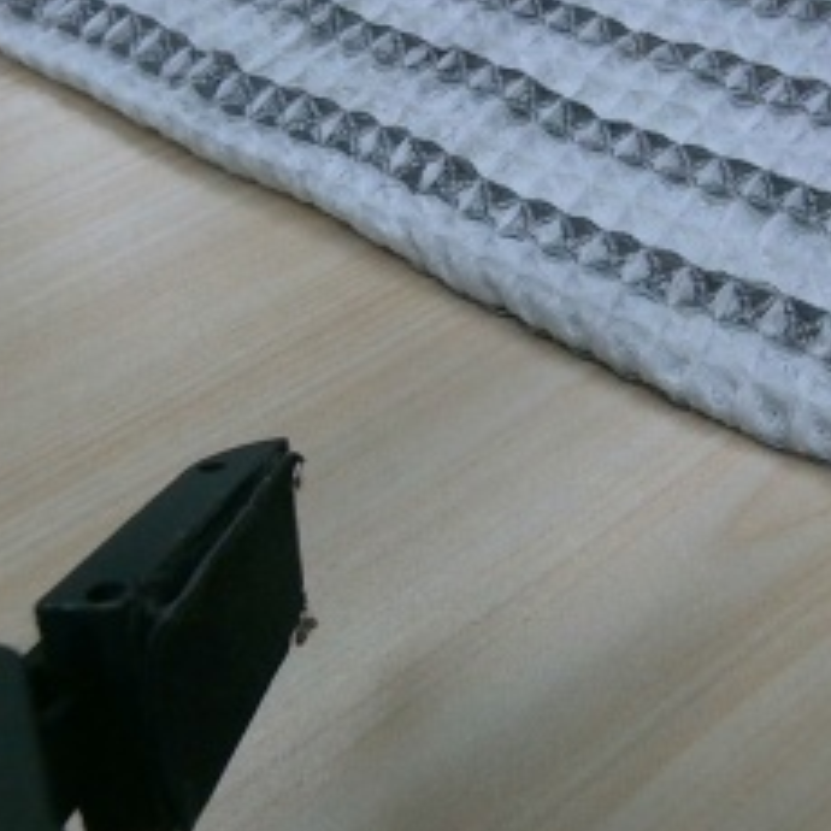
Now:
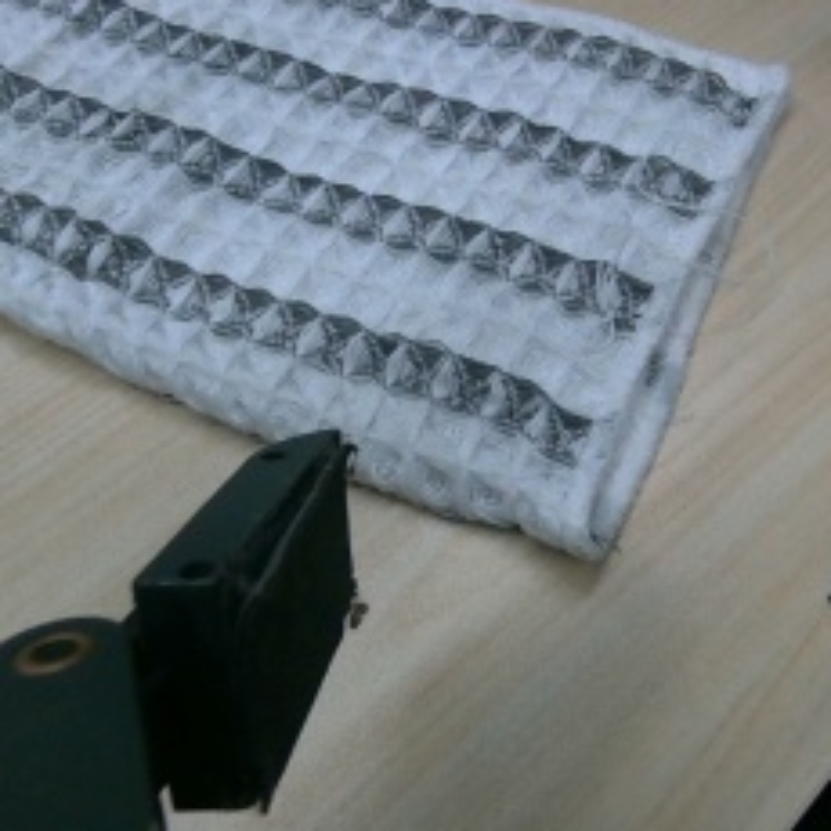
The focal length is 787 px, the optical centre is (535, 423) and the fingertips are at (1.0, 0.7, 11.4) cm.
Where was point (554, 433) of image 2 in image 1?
out of view
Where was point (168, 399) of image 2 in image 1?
[497, 310]
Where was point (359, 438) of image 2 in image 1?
[697, 362]
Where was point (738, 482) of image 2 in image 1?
out of view
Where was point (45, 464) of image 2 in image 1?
[379, 357]
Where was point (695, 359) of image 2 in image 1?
out of view
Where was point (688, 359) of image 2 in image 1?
out of view
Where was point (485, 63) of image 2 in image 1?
[785, 33]
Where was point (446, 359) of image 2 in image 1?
[776, 299]
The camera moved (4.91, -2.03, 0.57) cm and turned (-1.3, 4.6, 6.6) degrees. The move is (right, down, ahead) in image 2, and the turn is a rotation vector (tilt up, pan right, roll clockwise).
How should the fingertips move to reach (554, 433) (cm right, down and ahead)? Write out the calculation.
Match in image 1: out of view, so can't triangulate
Depth by eye ≈ 14.8 cm
Right of the camera = (x − centre x) × depth / focal length = (554 − 535) × 14.8 / 787 = 0.4 cm
Down from the camera = (y − centre y) × depth / focal length = (433 − 423) × 14.8 / 787 = 0.2 cm
From the fingertips = (right, down, depth) − fingertips = (0.4, 0.2, 14.8) − (1.0, 0.7, 11.4) = (-0.6, -0.5, 3.4) cm
Would closing now pinch that exact spot? no
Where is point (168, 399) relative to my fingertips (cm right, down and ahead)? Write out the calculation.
Match in image 1: (497, 310)
Lens distortion: small
Without the rotation = (497, 310) rotated by (1.3, -4.6, -6.6) degrees = (419, 300)
Disparity in x = 419 − 168 = 251 px
Pixels from centre = 419 − 535 = -116 px
Depth = (focal length × move right − pixels from centre × move ahead) / disparity = (787 × 4.91 − (-116) × 0.57) / 251 = (3864.17 − (-66.12)) / 251 = 3930.29 / 251 = 15.7 cm
Right of the camera = (x − centre x) × depth / focal length = (168 − 535) × 15.7 / 787 = -7.3 cm
Down from the camera = (y − centre y) × depth / focal length = (399 − 423) × 15.7 / 787 = -0.5 cm
From the fingertips = (right, down, depth) − fingertips = (-7.3, -0.5, 15.7) − (1.0, 0.7, 11.4) = (-8.3, -1.2, 4.3) cm
Would closing now pinch that exact spot? no
